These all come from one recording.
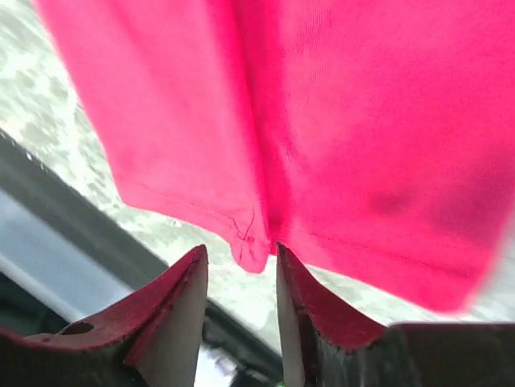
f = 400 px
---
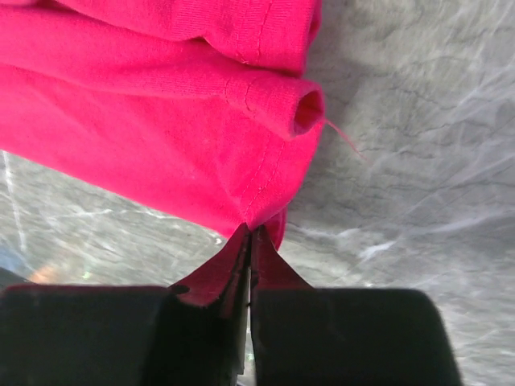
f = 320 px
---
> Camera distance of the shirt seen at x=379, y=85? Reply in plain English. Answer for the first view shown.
The photo places the shirt seen at x=379, y=85 at a depth of 5.2 in.
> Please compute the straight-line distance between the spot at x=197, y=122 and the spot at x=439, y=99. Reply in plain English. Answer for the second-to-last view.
The spot at x=197, y=122 and the spot at x=439, y=99 are 4.1 in apart.
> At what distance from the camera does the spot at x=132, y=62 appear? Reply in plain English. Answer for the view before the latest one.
The distance between the camera and the spot at x=132, y=62 comes out to 7.0 in.
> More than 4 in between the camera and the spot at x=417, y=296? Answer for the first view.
yep
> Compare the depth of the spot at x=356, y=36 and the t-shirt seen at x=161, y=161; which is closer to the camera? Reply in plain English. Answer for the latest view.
Of the spot at x=356, y=36 and the t-shirt seen at x=161, y=161, the lower depth value goes to the spot at x=356, y=36.
